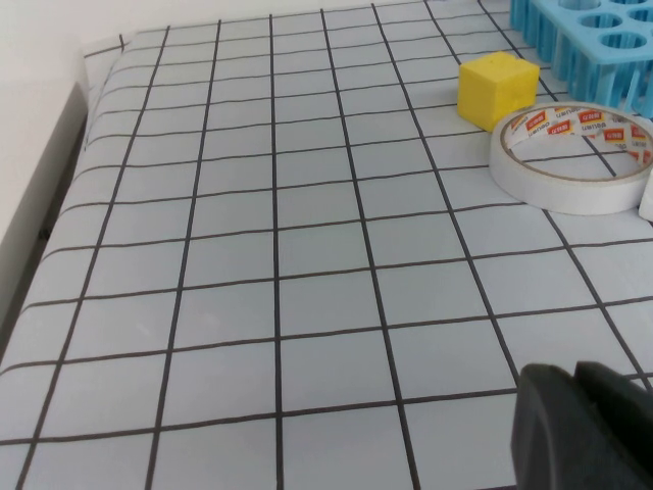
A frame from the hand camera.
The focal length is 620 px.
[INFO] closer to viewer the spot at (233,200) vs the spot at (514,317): spot at (514,317)
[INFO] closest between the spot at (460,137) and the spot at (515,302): spot at (515,302)
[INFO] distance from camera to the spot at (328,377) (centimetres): 26
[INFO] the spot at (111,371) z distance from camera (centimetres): 28
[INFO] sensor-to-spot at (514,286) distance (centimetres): 30
